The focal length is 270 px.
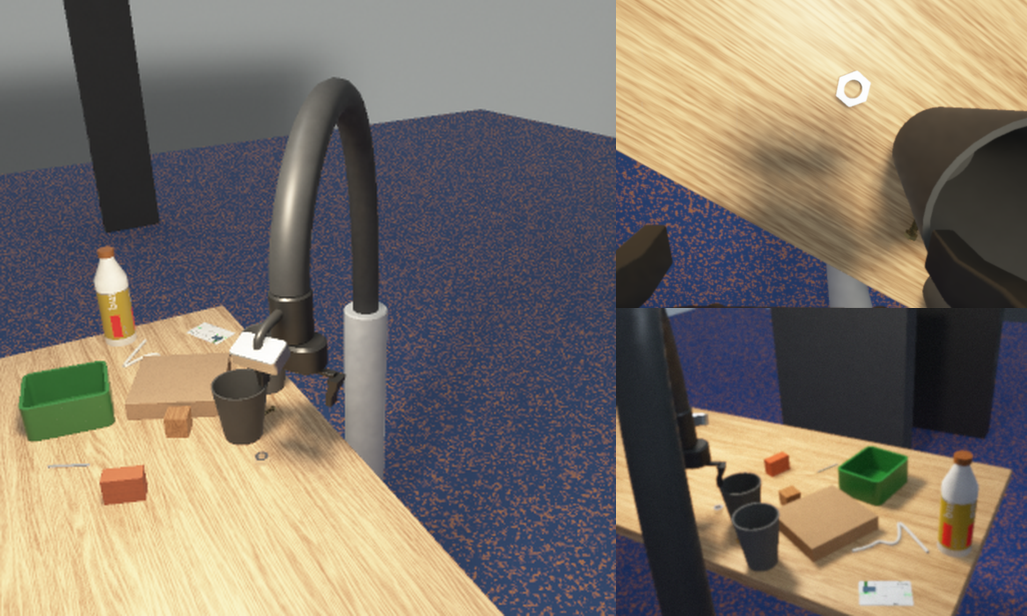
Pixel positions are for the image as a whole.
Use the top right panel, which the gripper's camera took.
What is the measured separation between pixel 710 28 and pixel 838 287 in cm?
56.4

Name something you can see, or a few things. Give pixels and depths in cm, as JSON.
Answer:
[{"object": "nut", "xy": [859, 95], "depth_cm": 18.1}, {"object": "cup", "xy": [1000, 185], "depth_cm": 17.7}, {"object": "bolt", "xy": [911, 232], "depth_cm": 21.9}]

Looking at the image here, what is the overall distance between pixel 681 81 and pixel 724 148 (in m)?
0.053

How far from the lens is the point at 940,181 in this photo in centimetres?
11.1

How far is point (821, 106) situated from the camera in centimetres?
19.0

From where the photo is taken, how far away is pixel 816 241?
0.742ft

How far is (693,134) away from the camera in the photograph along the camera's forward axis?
0.629ft

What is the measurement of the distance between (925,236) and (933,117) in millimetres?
74

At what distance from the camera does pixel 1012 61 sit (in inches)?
7.35

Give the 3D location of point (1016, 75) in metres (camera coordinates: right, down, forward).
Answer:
(0.127, -0.050, 0.190)

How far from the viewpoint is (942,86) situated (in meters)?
0.190

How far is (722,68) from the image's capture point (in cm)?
17.9

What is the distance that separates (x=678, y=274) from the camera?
0.978 m

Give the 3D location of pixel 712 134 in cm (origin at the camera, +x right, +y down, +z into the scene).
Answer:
(-7.9, -1.4, 19.2)

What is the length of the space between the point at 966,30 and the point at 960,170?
0.305ft
